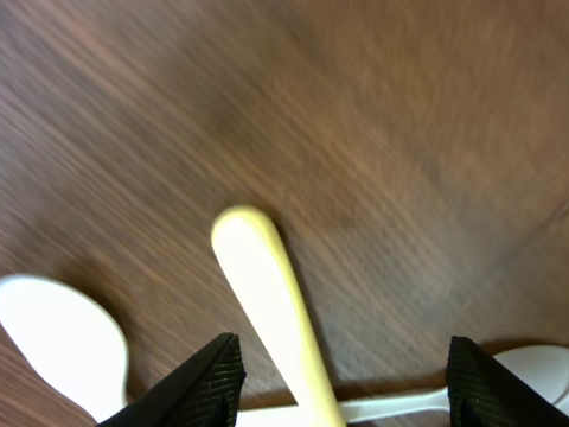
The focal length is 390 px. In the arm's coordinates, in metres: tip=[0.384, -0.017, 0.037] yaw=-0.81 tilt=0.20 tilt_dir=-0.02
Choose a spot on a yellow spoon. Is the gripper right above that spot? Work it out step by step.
Yellow spoon: at (248, 247)
Where the gripper would land: (325, 269)
Offset right in the picture ≈ -0.026 m
Offset up in the picture ≈ 0.013 m
Picture right, in the arm's axes = (cos(yaw), sin(yaw)) = (cos(-0.81), sin(-0.81)) = (0.689, -0.724)
Picture up, in the arm's axes = (-sin(yaw), cos(yaw)) = (0.724, 0.689)
Move = offset right * picture right + offset up * picture up = -0.026 * (0.689, -0.724) + 0.013 * (0.724, 0.689) = (-0.009, 0.028) m
Target = tip + move = (0.384, -0.017) + (-0.009, 0.028) = (0.375, 0.011) m
Length of the move = sqrt((-0.009)^2 + 0.028^2) = 0.029 m
Lined up (within 0.02 m)? 0.029 >= 0.02, so no
